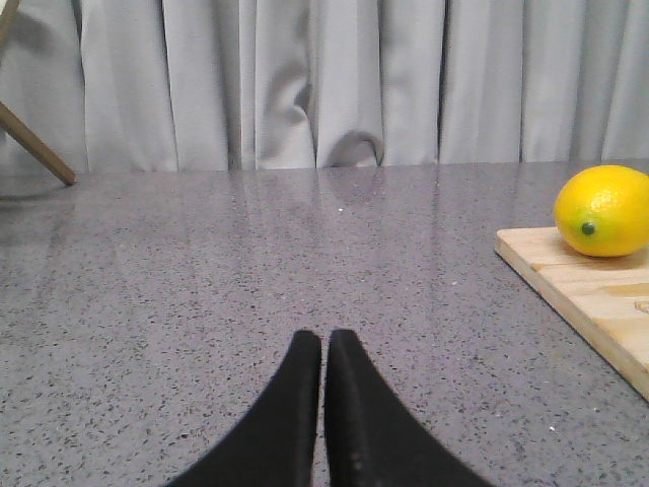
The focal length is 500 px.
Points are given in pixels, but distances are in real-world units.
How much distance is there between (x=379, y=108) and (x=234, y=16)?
23.1 cm

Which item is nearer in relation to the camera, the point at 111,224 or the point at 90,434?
the point at 90,434

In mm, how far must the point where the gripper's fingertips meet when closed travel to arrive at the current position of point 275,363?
173

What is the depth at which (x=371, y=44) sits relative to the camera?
67.7 cm

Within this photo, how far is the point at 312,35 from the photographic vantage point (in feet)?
2.298

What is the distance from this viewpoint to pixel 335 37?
26.48 inches

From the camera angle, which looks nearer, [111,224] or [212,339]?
[212,339]

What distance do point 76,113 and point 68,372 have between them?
20.86 inches

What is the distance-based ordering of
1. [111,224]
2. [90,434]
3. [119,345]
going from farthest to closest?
[111,224] → [119,345] → [90,434]

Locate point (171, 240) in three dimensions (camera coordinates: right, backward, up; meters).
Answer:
(-0.144, -0.471, -0.017)

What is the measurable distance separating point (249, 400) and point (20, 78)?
2.088 feet

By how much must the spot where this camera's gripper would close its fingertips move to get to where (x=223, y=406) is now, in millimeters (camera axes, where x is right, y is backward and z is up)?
(-50, -132, -58)

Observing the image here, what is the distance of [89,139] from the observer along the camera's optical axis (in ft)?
2.344

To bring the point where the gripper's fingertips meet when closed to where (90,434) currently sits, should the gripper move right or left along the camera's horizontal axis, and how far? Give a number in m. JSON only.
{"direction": "left", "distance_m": 0.108}

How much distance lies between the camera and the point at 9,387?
0.269 meters

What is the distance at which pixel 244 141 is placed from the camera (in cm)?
72.7

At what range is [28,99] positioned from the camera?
0.694m

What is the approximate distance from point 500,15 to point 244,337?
1.867ft

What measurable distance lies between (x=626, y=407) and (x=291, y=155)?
1.874ft

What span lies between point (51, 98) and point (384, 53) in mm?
467

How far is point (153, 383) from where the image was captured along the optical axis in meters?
0.268

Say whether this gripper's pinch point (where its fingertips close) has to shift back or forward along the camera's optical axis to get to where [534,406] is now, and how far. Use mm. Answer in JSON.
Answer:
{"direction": "forward", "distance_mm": 126}

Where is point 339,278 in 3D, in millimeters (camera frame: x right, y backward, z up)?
(11, -384, -43)

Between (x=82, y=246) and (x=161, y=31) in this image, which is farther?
(x=161, y=31)

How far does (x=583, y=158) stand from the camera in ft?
2.464

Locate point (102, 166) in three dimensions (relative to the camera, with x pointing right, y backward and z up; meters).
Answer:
(-0.323, -0.732, 0.082)

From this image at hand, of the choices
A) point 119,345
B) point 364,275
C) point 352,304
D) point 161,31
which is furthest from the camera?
point 161,31
